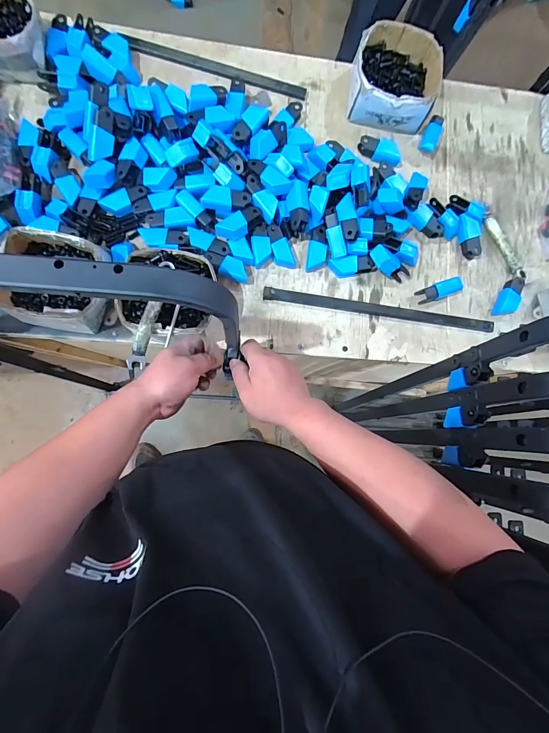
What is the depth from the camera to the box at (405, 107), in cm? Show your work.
Opposite edges: (408, 24), (386, 131)
Physical span across the line of sight ≈ 21.3 cm
Span in the image = √((408 - 386)² + (131 - 24)²) = 109 px
Focal length ≈ 350 px
Depth = focal length × physical span / span in the image = 350 × 21.3 / 109 = 68.4 cm
